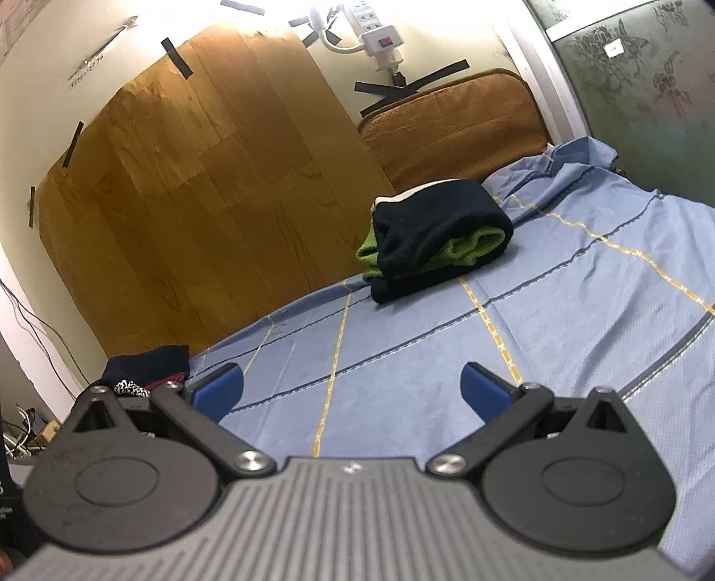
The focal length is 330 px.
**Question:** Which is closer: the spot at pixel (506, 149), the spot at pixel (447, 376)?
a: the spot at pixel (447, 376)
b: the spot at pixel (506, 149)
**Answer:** a: the spot at pixel (447, 376)

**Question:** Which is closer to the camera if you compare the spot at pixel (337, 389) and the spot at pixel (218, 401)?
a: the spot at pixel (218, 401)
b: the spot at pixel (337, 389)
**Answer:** a: the spot at pixel (218, 401)

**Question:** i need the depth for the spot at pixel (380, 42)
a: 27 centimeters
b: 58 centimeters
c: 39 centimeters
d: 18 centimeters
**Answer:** c: 39 centimeters

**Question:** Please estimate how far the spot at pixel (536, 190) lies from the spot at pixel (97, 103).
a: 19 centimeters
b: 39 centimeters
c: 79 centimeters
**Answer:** c: 79 centimeters

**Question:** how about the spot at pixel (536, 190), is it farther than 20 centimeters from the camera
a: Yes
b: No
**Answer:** a: Yes

